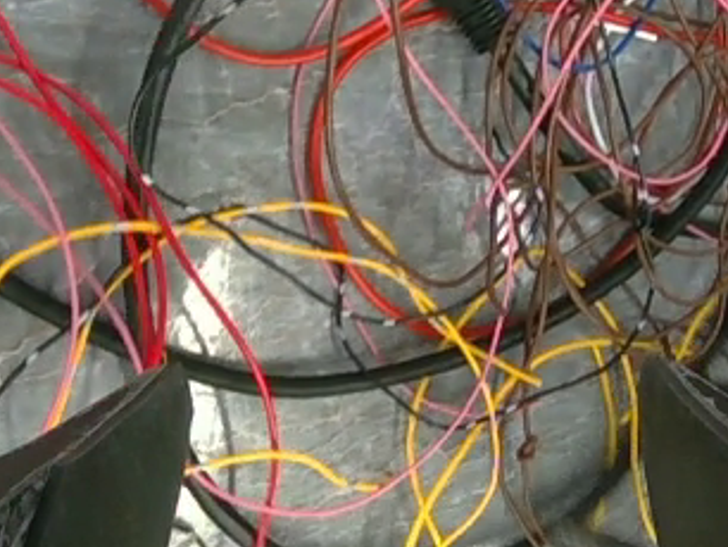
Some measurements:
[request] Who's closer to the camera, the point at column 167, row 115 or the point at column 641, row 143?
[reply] the point at column 167, row 115
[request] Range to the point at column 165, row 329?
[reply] approximately 238 mm
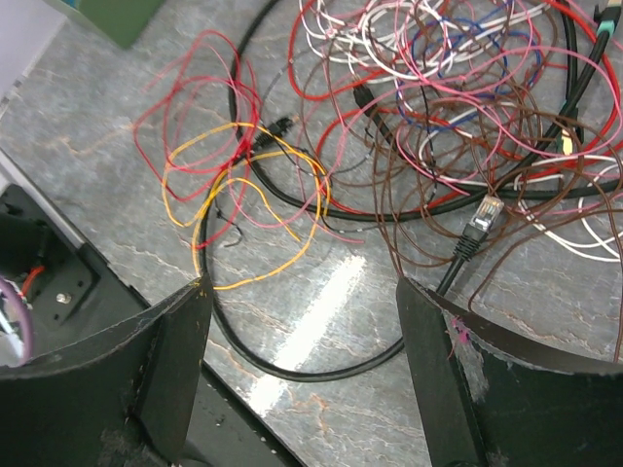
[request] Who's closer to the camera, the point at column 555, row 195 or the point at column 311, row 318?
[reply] the point at column 555, row 195
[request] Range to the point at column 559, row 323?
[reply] approximately 237 mm
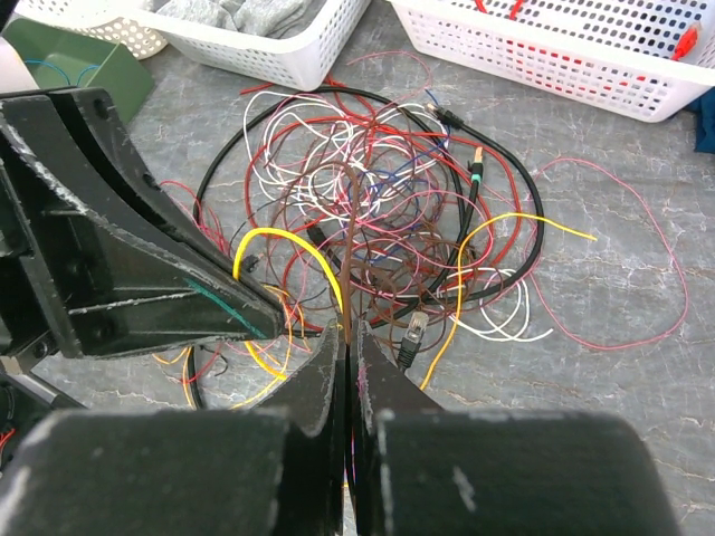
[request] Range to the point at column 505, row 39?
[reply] approximately 395 mm
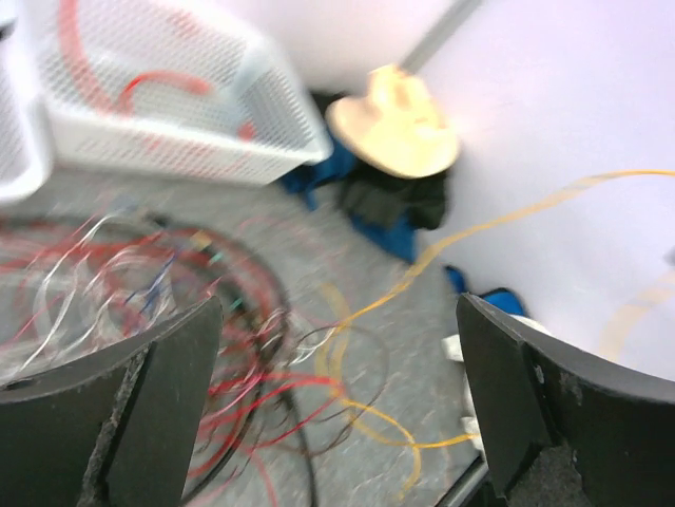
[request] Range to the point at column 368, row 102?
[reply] approximately 726 mm
